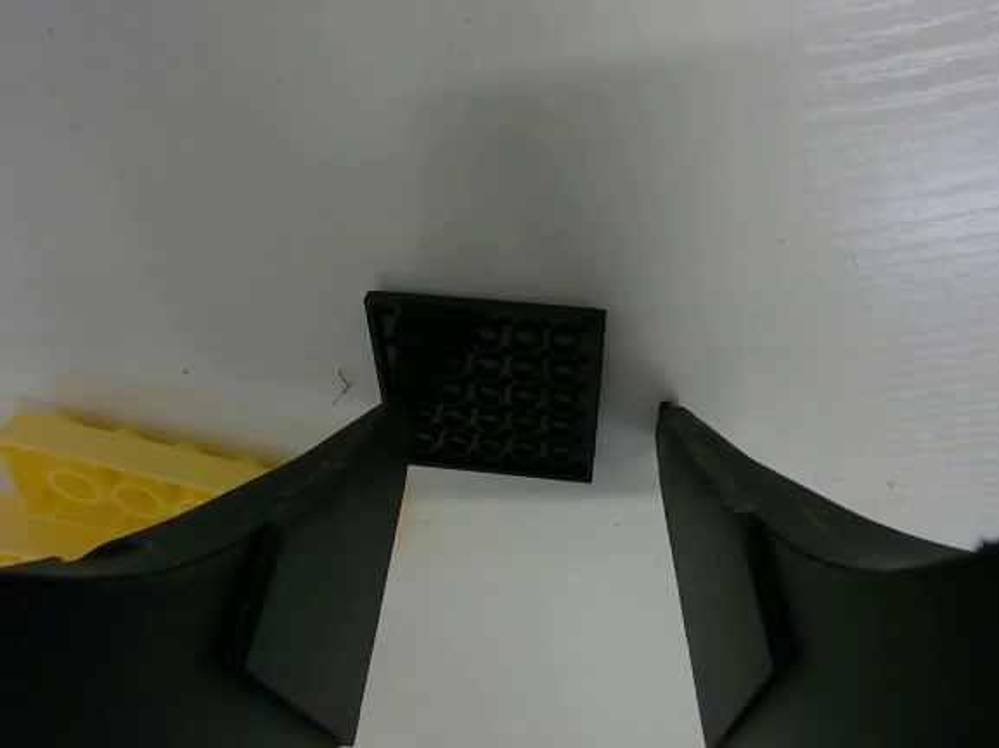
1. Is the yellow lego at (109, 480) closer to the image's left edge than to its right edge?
Yes.
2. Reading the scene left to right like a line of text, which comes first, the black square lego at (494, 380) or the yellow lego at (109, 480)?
The yellow lego.
